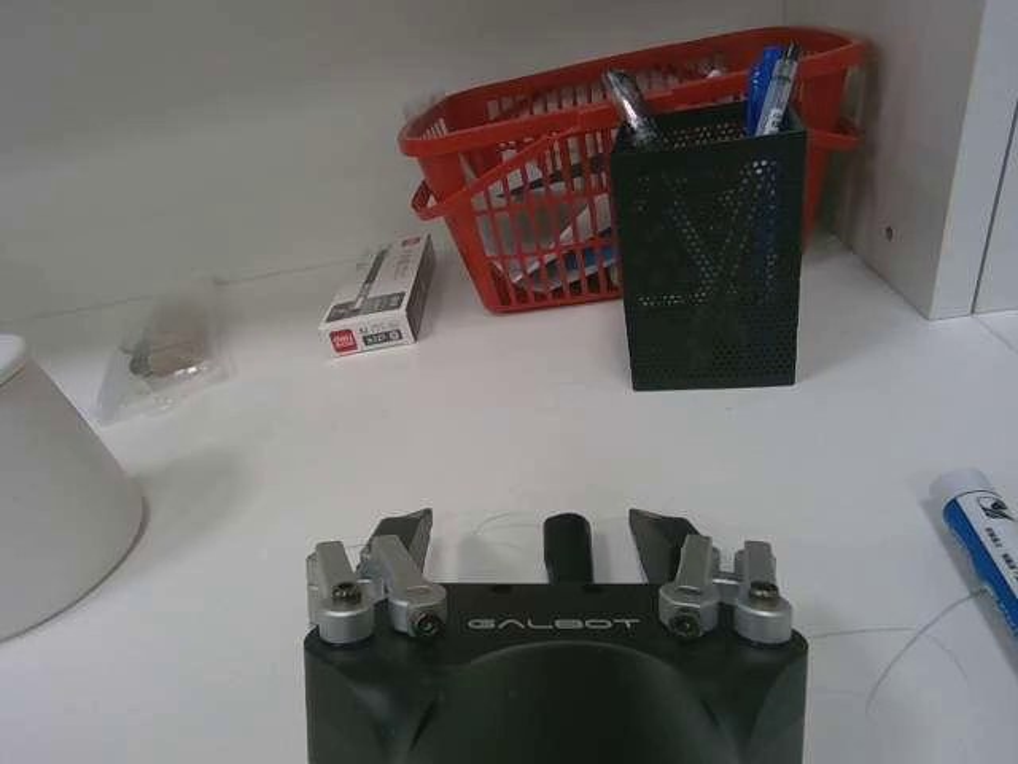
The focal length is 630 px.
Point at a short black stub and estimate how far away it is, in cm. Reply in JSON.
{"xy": [565, 548], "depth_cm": 20.7}
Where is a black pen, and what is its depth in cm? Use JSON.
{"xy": [627, 104], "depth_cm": 28.5}
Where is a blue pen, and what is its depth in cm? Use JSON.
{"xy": [759, 93], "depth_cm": 26.2}
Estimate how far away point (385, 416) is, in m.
0.327
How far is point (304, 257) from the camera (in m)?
0.559
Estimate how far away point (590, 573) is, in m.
0.200
